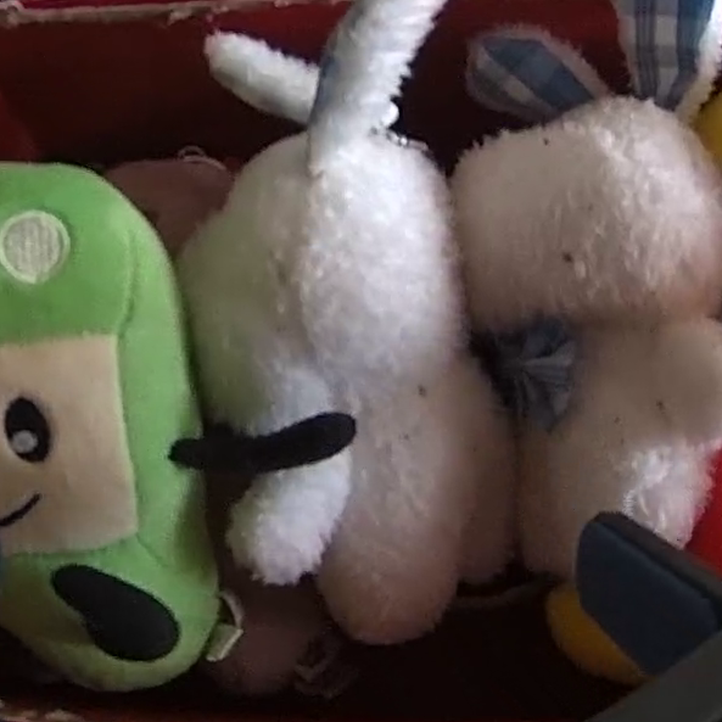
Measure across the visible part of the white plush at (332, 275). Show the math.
Actual span: about 14.2 cm
Edges: (303, 64), (385, 641)
Apparent span = sqrt((385 - 303)^2 + (641 - 64)^2) = 583 px
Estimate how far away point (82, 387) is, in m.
0.174
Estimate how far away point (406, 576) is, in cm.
20.3
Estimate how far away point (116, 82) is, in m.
0.269
